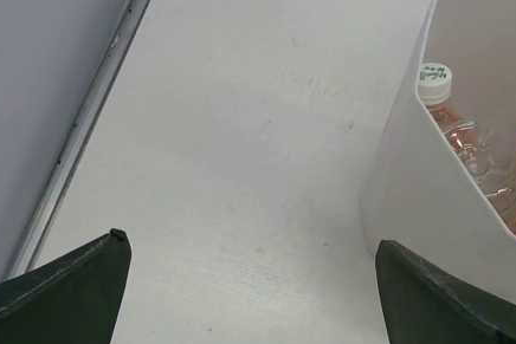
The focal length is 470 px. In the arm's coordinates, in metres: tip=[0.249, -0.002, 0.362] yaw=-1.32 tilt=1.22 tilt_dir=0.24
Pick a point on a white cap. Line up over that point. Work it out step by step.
White cap: at (436, 76)
Going straight down, the gripper lands at: (251, 322)
Gap right in the picture ≈ 0.121 m
Gap up in the picture ≈ 0.147 m
Picture right, in the arm's axes = (cos(yaw), sin(yaw)) = (cos(-1.32), sin(-1.32)) = (0.248, -0.969)
Picture up, in the arm's axes = (-sin(yaw), cos(yaw)) = (0.969, 0.248)
Move = gap right × picture right + gap up × picture up = 0.121 × (0.248, -0.969) + 0.147 × (0.969, 0.248) = (0.172, -0.081) m
Target = tip + move = (0.249, -0.002) + (0.172, -0.081) = (0.421, -0.083) m
Distance to move = √(0.172² + (-0.081)²) = 0.190 m
Already lined up (within 0.02 m)? 0.190 ≥ 0.02, so no
